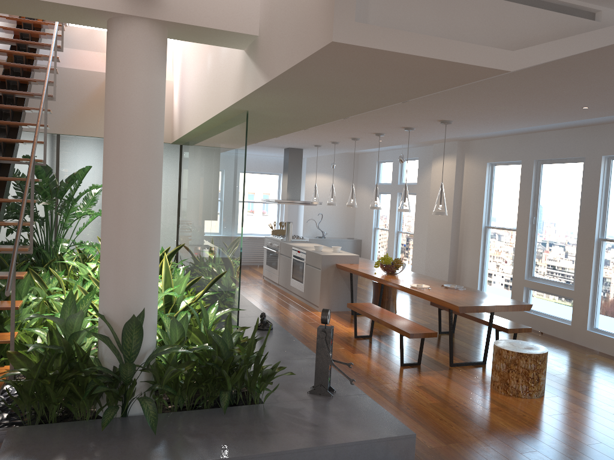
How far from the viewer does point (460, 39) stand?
7.98 ft

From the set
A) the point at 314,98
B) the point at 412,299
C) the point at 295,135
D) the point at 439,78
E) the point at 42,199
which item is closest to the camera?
the point at 439,78

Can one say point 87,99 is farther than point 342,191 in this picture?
No

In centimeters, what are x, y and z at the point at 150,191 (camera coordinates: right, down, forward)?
(-88, -21, 299)

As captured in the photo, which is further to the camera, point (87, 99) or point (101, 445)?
point (87, 99)

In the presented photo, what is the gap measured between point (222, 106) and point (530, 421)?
3408 millimetres

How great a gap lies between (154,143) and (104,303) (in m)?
0.94

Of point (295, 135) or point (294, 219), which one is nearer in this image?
point (295, 135)

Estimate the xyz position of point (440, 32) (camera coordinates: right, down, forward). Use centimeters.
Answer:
(60, -89, 239)

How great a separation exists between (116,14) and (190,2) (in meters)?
0.40

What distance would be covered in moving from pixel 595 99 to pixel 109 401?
4018 millimetres

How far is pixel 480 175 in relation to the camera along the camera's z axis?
27.6ft

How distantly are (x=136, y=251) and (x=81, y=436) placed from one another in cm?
99

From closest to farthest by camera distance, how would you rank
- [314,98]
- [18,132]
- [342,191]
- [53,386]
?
[53,386] → [314,98] → [18,132] → [342,191]

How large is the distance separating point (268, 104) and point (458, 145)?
5.92 meters

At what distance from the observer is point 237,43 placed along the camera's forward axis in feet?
10.7

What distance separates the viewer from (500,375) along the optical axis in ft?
15.6

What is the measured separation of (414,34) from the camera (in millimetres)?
2196

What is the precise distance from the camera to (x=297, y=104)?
140 inches

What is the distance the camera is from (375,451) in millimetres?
2878

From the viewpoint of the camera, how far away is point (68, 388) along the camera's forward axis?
111 inches

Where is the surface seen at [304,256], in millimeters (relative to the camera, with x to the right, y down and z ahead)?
(-42, 407, 8302)

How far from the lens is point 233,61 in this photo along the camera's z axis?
370 cm
